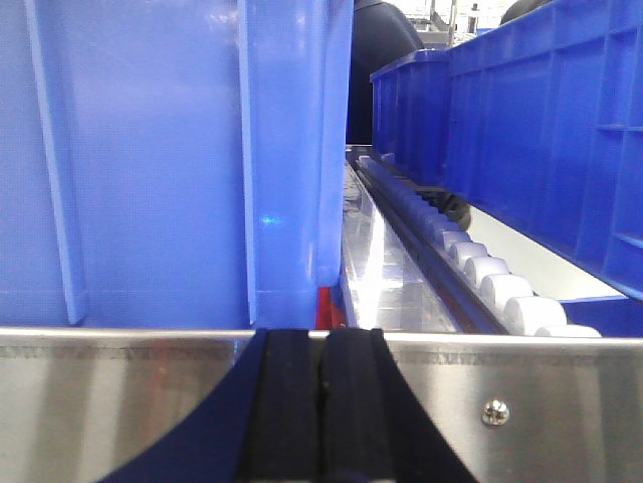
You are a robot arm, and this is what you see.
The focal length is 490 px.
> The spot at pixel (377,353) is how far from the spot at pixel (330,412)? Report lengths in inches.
About 0.8in apart.
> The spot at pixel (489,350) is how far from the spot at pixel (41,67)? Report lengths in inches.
About 7.5in apart.
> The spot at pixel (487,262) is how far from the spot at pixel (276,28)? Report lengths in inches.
About 8.9in apart.
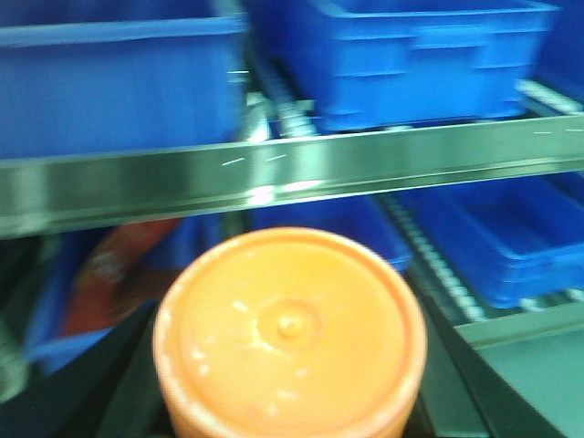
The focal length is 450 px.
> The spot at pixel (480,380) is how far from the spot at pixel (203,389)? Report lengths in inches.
About 1.9in apart.
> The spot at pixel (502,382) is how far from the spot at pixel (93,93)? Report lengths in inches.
About 20.7in apart.
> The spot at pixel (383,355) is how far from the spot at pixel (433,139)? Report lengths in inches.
About 22.9in apart.
